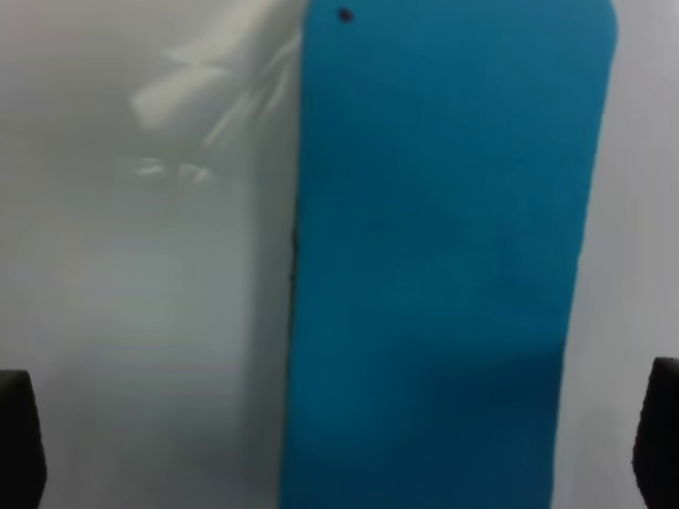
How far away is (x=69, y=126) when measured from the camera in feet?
0.489

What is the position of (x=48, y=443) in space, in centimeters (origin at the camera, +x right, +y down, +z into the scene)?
(-6.3, 4.1, 15.9)

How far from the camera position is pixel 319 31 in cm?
12.6

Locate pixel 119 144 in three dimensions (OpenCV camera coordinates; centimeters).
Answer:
(-4.5, -2.2, 15.0)

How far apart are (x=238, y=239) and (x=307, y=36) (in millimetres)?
45

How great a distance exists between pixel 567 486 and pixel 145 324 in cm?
9.5

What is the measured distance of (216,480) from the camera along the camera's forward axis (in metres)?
0.160

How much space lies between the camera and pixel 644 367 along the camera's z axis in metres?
0.151

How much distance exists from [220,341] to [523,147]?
2.87 inches

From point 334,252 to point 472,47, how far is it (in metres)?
0.042

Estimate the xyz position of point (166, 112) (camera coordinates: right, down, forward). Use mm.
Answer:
(-35, -29, 148)

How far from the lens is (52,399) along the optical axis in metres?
0.157

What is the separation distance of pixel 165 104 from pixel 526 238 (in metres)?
0.075

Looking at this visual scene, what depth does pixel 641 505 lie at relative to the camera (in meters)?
0.157

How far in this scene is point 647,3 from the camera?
0.453 ft

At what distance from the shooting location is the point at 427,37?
125 millimetres

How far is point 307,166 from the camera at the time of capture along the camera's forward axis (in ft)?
0.429

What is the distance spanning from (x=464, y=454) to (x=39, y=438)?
2.94 inches
